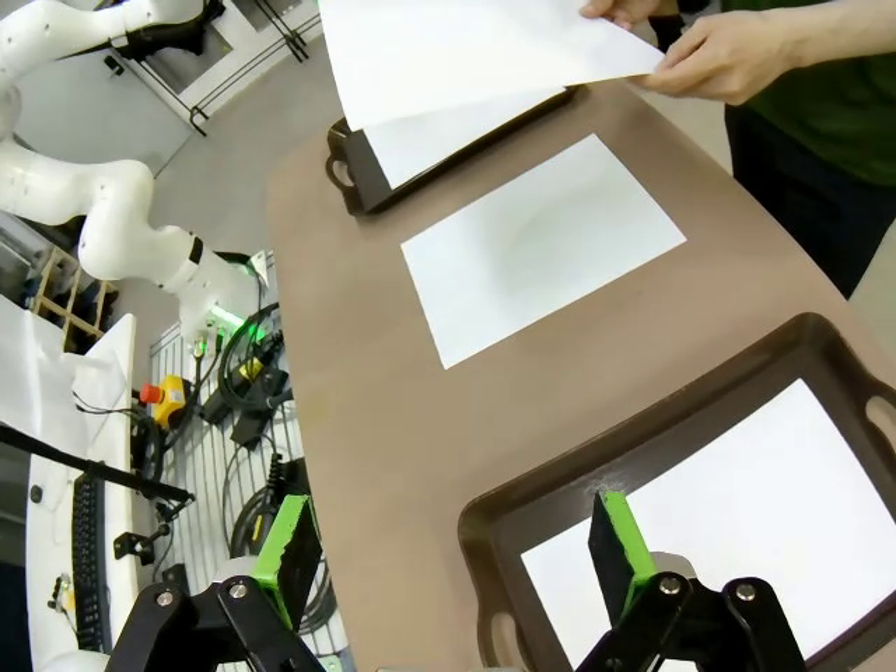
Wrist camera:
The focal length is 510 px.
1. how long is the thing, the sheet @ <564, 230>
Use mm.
About 297 mm.
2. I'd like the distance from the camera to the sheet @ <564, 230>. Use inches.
About 22.0 in.
